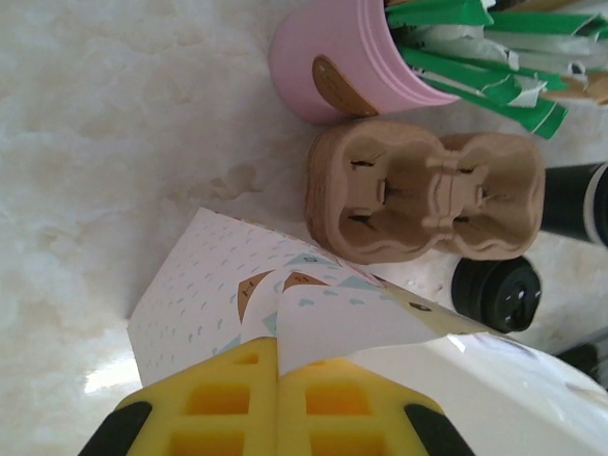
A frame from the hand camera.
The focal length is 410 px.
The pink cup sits 20.7 cm from the gripper's fingertips.
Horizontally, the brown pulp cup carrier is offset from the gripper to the right.
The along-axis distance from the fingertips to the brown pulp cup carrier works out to 24.5 cm.
